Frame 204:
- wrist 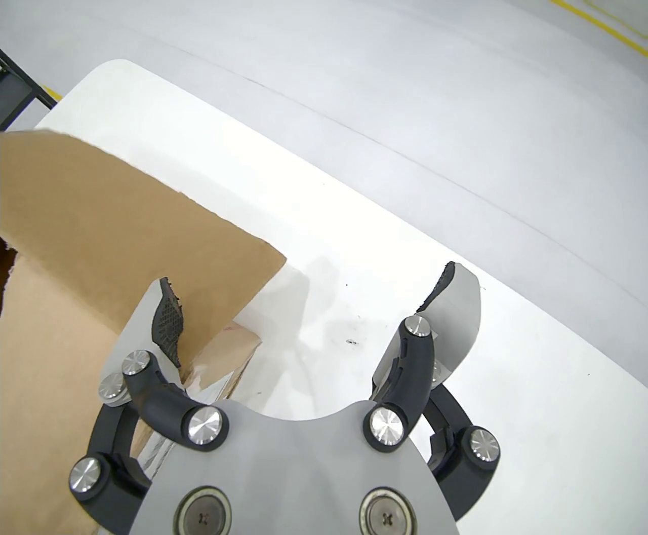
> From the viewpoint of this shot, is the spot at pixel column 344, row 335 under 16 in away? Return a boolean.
True
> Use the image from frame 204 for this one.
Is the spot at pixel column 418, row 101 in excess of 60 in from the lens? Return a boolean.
False
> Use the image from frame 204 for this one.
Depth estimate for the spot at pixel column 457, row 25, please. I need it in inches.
48.3 in
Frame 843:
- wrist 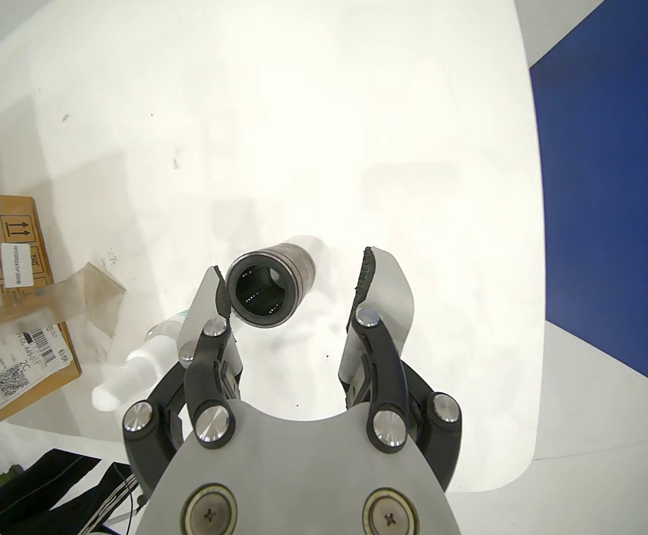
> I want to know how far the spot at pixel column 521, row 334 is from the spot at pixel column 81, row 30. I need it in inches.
20.8 in
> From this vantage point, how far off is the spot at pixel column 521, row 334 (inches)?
7.6 in
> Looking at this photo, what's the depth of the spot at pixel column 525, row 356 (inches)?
7.6 in
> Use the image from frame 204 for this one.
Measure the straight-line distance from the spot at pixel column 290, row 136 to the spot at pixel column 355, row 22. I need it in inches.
32.7 in
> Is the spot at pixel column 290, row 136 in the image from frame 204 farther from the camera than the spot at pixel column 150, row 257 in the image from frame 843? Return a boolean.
True
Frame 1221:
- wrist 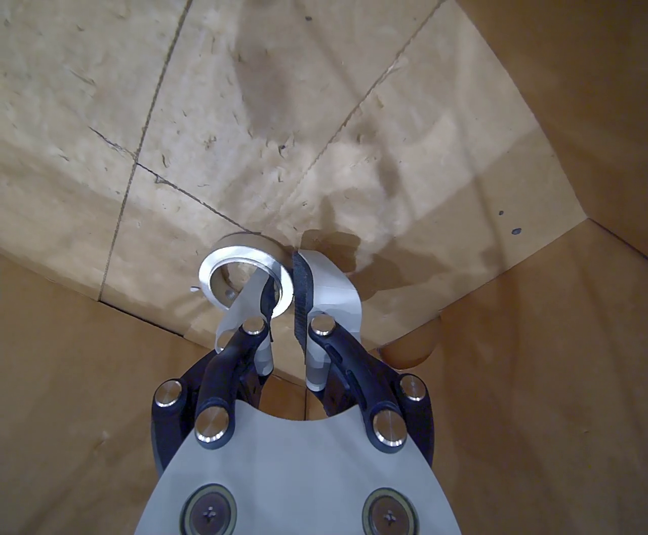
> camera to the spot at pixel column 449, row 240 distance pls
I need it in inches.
4.7 in
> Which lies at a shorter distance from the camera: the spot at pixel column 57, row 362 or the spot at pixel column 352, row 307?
The spot at pixel column 352, row 307
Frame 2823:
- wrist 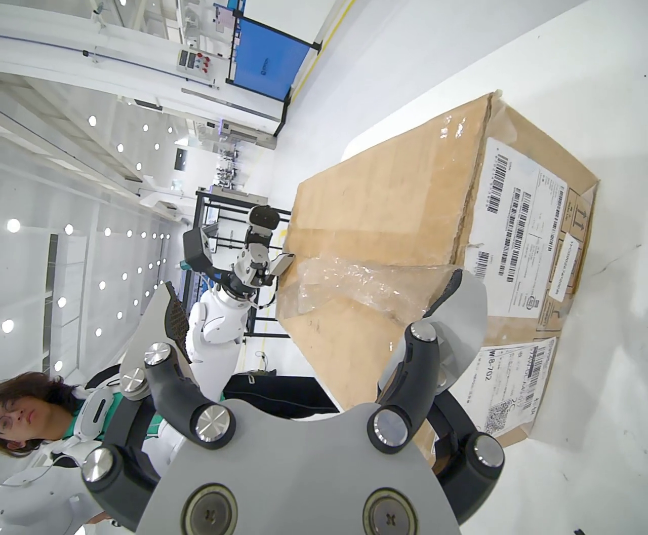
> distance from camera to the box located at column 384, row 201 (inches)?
7.8 in
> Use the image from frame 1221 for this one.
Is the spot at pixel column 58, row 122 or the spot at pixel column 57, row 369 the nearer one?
The spot at pixel column 58, row 122
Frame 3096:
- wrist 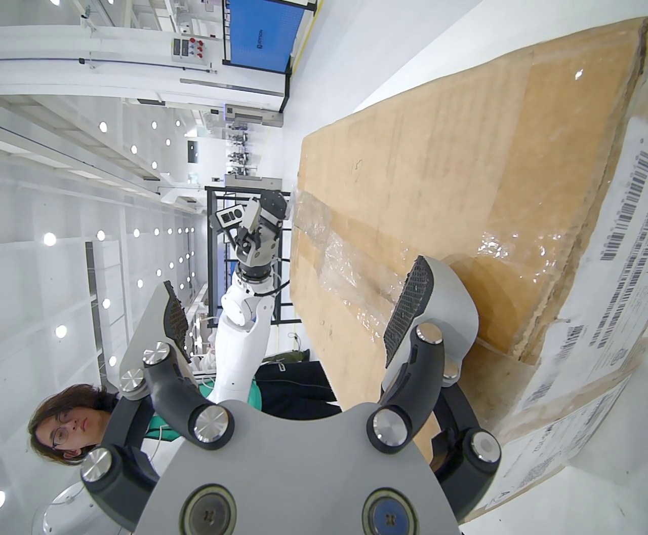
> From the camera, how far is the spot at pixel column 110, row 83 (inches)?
127.4 in
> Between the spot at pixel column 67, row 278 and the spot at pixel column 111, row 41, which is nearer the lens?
The spot at pixel column 111, row 41
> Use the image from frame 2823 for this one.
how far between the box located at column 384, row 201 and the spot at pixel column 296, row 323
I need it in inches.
8.8 in
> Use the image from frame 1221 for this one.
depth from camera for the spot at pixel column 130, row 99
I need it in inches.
3.3 in
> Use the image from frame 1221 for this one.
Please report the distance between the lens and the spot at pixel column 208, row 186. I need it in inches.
4.2 in
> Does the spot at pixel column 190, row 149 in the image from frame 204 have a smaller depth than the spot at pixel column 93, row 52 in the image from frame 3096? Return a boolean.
True
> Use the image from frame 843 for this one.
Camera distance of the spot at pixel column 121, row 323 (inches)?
10.6 in
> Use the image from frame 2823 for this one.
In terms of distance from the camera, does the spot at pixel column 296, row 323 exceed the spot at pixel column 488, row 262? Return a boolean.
True
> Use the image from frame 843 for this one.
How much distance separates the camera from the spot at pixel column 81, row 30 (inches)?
8.9 in
